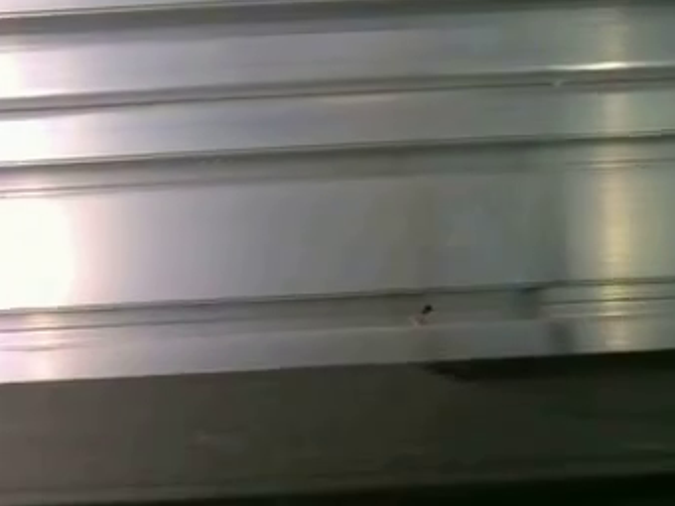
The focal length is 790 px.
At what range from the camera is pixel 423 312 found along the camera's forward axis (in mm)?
222

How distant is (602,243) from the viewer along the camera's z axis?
22.4cm

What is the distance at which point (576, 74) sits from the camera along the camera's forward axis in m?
0.217

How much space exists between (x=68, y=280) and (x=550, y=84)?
14.0 centimetres

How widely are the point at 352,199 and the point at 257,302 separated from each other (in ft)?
0.125

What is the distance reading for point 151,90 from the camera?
0.214m

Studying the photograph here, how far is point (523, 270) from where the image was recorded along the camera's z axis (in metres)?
0.223

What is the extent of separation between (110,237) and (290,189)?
1.98 inches

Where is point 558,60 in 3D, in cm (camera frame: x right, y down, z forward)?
(5.9, -5.1, 21.6)

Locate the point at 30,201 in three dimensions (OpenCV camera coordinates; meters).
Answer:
(-0.082, -0.013, 0.214)

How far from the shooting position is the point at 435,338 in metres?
0.224

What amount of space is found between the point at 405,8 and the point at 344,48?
0.063ft

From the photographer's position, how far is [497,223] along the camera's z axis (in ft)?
0.721

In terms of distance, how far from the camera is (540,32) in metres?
0.216

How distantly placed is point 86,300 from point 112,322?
1.2 centimetres

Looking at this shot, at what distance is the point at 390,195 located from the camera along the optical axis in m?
0.217

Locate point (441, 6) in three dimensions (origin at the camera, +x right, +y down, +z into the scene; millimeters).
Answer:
(27, -64, 216)

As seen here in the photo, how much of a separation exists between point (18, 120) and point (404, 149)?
103 millimetres
